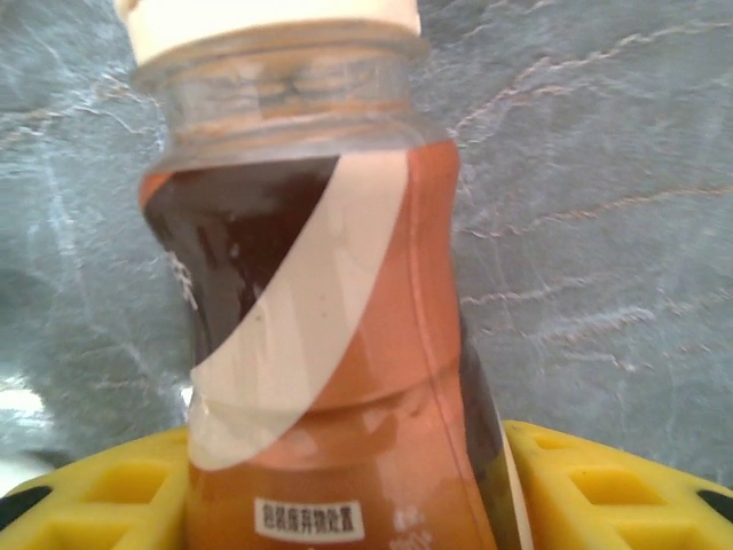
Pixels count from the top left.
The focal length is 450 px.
[request] Going by depth from the camera, is the brown-labelled bottle at pixel (333, 345) the nearer one relative to the spot at (116, 78)? (yes/no)
[reply] yes
[request] If I'm looking through this camera, how far away is the spot at (395, 60)? Give it in cm. A rough figure will do. Leave out the unit.
[reply] 6
[request] Along the viewing direction, how far away is the spot at (8, 222)? Give it in cm. A rough figure will do. Leave out the unit.
[reply] 9
[request] I'm trying to tell which is farther from the camera, the spot at (163, 331) or the spot at (349, 179).
[reply] spot at (163, 331)
